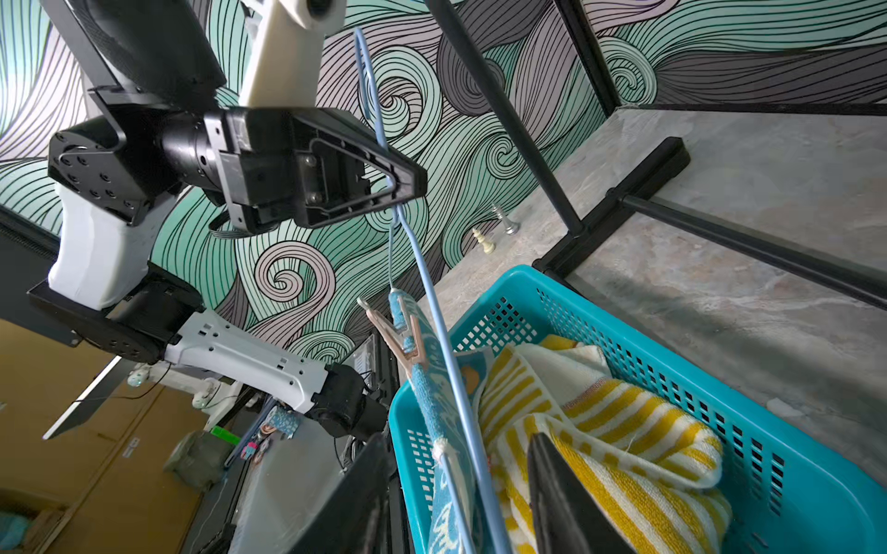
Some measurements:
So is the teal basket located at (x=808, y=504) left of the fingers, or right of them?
The teal basket located at (x=808, y=504)? right.
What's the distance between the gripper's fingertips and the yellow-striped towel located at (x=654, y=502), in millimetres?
Close to 166 millimetres.
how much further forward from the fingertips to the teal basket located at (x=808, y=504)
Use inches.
Approx. 1.7 inches.
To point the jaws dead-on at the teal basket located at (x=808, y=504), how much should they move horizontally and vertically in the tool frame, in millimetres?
The sideways and vertical offset from the gripper's axis to the teal basket located at (x=808, y=504) is 203 millimetres to the right and 102 millimetres down.
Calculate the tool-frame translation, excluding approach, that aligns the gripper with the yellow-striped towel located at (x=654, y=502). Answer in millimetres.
You'd move 118 millimetres to the right and 107 millimetres down.
